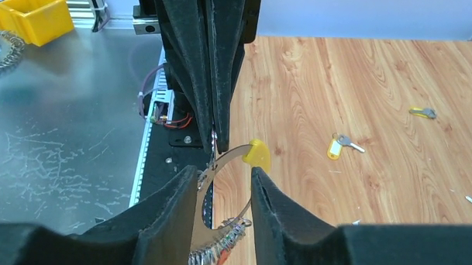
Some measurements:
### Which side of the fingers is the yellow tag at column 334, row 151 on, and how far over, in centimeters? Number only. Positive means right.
18.6

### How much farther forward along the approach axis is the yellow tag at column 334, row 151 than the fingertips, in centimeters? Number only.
25.3

